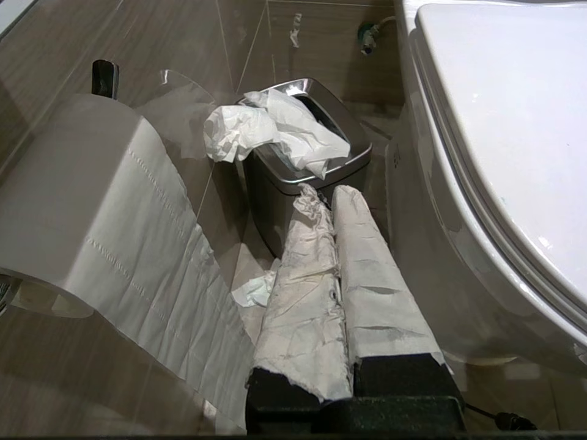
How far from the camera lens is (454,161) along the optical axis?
0.427 metres

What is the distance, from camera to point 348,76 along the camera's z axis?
1062mm

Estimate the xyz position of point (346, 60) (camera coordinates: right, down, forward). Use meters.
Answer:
(0.135, -0.411, 1.025)

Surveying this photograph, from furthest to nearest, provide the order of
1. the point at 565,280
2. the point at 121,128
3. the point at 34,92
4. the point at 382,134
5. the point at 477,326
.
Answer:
the point at 382,134 > the point at 477,326 > the point at 565,280 > the point at 34,92 > the point at 121,128

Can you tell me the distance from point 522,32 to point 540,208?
0.280 metres

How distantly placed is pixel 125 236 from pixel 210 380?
22.9 centimetres

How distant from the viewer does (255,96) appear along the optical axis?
0.674 meters

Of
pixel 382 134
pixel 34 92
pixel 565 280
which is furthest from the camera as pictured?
pixel 382 134

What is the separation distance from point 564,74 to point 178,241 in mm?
476

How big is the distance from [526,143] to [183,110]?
1.266 feet

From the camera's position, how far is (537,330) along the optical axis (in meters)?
0.373

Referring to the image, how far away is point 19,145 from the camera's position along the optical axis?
9.34 inches

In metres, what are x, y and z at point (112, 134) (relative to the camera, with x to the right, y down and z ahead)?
(-0.089, -0.042, 0.192)

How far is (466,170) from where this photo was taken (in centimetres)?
41.2

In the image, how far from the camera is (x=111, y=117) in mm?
195

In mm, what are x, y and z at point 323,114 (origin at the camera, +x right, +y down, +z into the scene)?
(51, -183, 692)

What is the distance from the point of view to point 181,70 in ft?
1.532

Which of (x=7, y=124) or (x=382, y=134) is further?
(x=382, y=134)

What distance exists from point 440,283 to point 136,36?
507 mm

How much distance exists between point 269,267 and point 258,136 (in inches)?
12.26

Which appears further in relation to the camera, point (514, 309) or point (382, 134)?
point (382, 134)

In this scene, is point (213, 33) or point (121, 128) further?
point (213, 33)

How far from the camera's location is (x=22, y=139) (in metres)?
0.239
